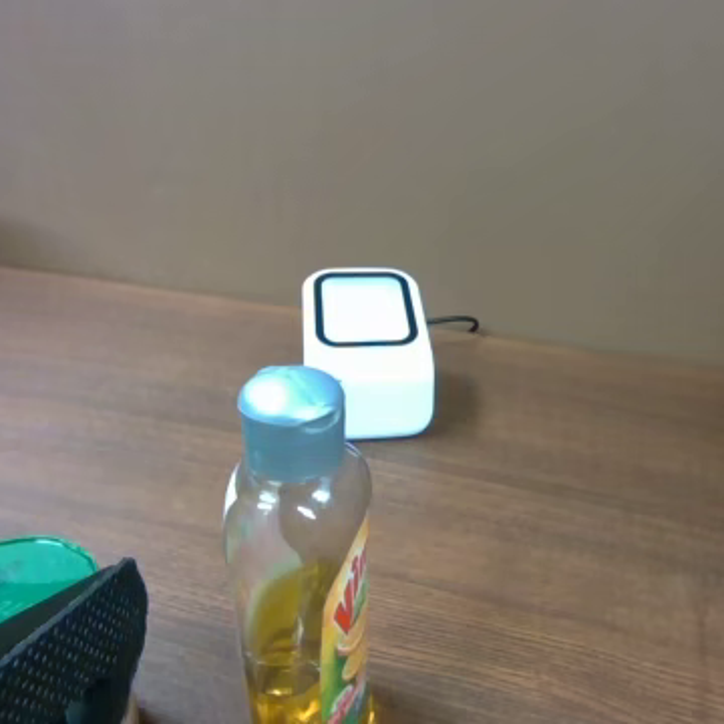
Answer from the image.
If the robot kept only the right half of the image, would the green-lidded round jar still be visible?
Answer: no
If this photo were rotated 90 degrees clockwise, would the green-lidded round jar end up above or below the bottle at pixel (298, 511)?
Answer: above
